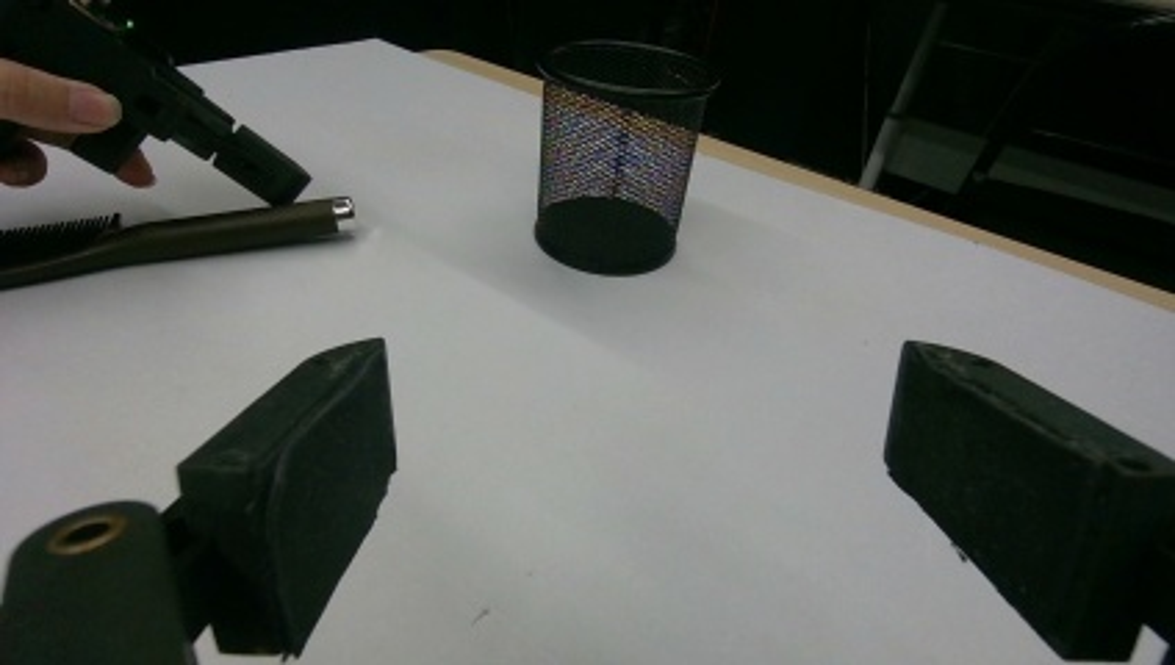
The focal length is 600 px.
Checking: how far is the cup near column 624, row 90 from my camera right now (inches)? ~10.3 inches
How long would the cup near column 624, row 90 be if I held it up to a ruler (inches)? ~5.0 inches
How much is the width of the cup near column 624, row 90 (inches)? ~2.9 inches
